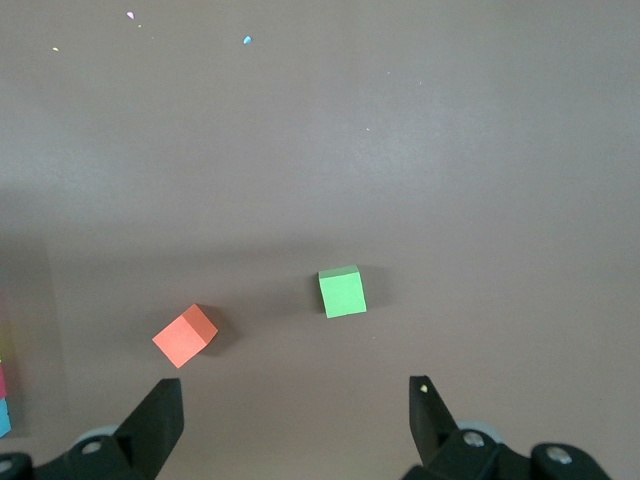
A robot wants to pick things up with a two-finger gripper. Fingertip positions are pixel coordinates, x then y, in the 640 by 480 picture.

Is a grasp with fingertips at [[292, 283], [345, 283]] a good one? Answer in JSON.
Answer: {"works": false, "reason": "finger_hits_object"}

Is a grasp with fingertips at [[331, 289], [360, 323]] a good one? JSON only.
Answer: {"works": false, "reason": "finger_hits_object"}

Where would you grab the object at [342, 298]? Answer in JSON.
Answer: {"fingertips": [[317, 294], [367, 284]]}

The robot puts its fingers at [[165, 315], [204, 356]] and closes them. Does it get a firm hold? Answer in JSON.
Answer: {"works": true}

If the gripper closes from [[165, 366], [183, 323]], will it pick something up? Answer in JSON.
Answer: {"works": false, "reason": "finger_hits_object"}

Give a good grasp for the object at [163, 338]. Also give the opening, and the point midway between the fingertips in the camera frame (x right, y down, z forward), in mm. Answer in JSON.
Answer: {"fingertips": [[169, 315], [201, 355]], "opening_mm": 80, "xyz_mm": [-213, 146, 601]}

